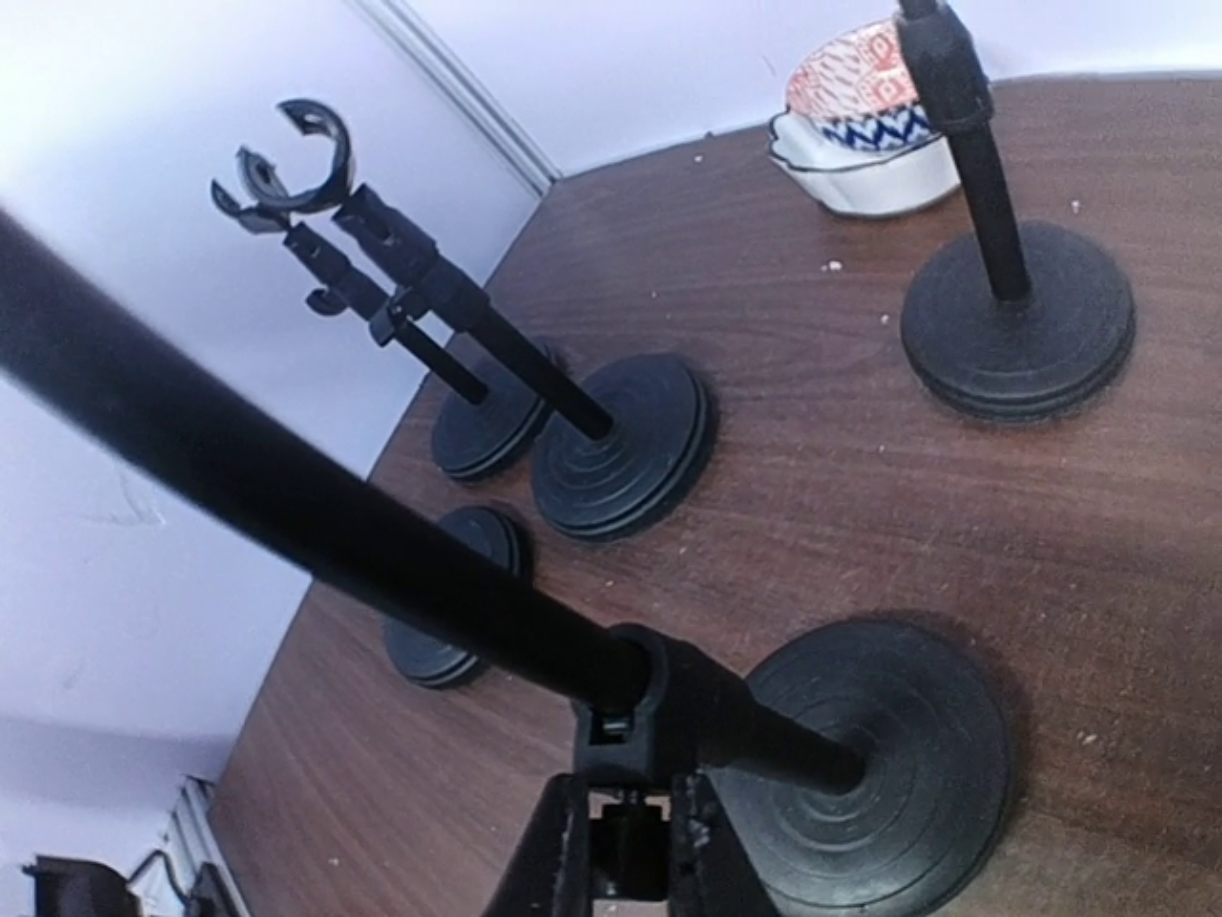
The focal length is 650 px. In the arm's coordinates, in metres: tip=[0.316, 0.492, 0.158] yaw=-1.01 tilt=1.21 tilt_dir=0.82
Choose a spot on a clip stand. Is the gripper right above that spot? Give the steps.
Clip stand: pixel (1016, 323)
Spot straight below the gripper: (631, 801)
Offset right in the picture: about 0.115 m
Offset up in the picture: about 0.171 m
Picture right, in the arm's axes = (cos(yaw), sin(yaw)) = (cos(-1.01), sin(-1.01)) = (0.532, -0.847)
Picture up, in the arm's axes = (-sin(yaw), cos(yaw)) = (0.847, 0.532)
Move = offset right * picture right + offset up * picture up = 0.115 * (0.532, -0.847) + 0.171 * (0.847, 0.532) = (0.206, -0.006) m
Goal = tip + move = (0.316, 0.492) + (0.206, -0.006) = (0.522, 0.486) m
Distance to move = sqrt(0.206^2 + (-0.006)^2) = 0.206 m
Lined up (within 0.02 m)? 0.206 >= 0.02, so no
